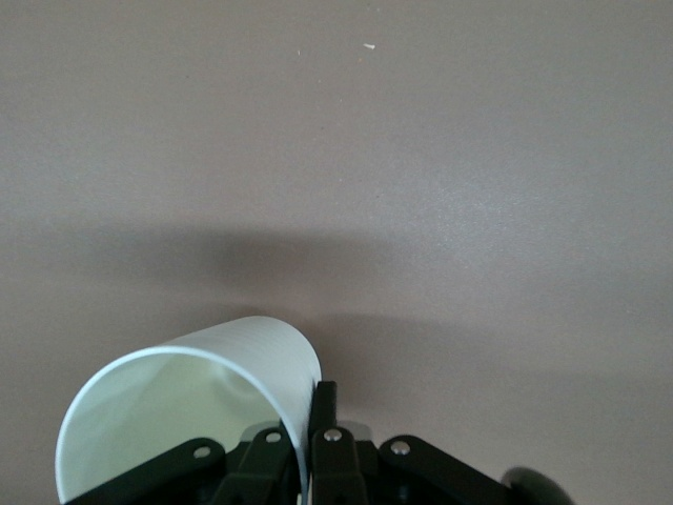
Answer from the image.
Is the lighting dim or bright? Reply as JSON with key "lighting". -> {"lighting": "dim"}
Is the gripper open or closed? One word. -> Closed
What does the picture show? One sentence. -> A black gripper holds a white cup by its wall, tilted on its side above a plain greyish-brown surface.
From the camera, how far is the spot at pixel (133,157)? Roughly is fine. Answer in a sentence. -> The range from the camera to the spot at pixel (133,157) is 23 cm.
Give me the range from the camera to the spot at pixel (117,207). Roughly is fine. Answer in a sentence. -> The spot at pixel (117,207) has a depth from the camera of 24 cm.
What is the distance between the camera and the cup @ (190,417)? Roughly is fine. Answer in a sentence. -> The photo places the cup @ (190,417) at a depth of 18 cm.
